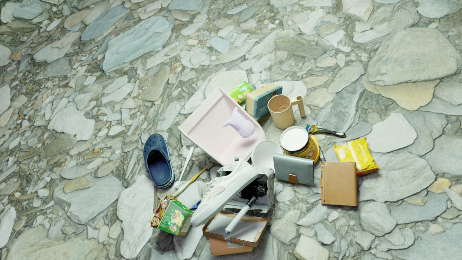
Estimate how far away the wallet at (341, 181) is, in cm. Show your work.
Endpoints: (338, 161), (338, 205)
Real size ≈ 13.2 cm
Size in the image = 205 - 161 = 44 px
Focal length ≈ 330 px
Distance = focal length · real size / size in the image = 330 · 13.2 / 44 = 99.0 cm
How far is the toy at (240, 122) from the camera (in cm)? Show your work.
Endpoints: (230, 117), (253, 133)
Real size ≈ 9.8 cm
Size in the image = √((253 - 230)² + (133 - 117)²) = 28 px
Distance = focal length · real size / size in the image = 330 · 9.8 / 28 = 115.5 cm
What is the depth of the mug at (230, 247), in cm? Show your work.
Endpoints: (209, 242), (252, 251)
Real size ≈ 13.3 cm
Size in the image = √((252 - 209)² + (251 - 242)²) = 44 px
Distance = focal length · real size / size in the image = 330 · 13.3 / 44 = 99.8 cm
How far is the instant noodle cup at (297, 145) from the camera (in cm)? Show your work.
Endpoints: (280, 136), (319, 149)
Real size ≈ 13.7 cm
Size in the image = √((319 - 280)² + (149 - 136)²) = 41 px
Distance = focal length · real size / size in the image = 330 · 13.7 / 41 = 110.3 cm
